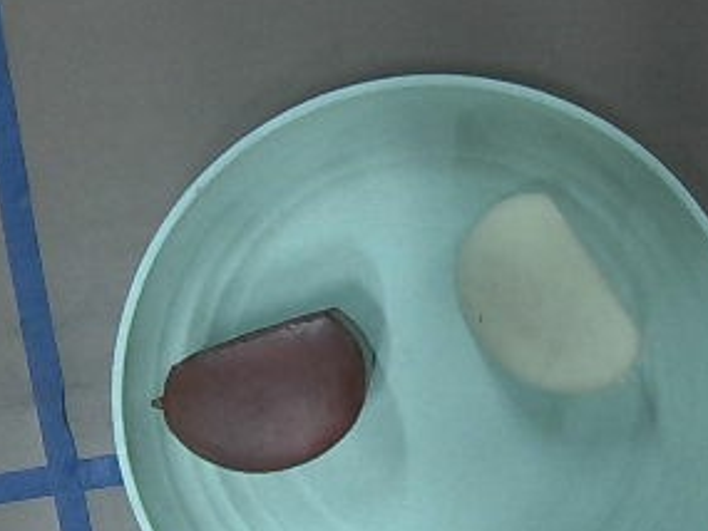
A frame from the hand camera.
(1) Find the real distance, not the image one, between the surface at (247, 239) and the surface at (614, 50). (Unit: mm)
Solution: 132 millimeters
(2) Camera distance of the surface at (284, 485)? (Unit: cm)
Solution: 37.7 centimeters
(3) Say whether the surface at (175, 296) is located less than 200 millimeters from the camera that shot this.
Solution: No
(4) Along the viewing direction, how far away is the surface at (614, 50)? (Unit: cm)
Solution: 36.7 centimeters
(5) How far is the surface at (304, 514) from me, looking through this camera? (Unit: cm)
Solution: 37.8 centimeters
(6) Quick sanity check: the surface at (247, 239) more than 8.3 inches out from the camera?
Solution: Yes
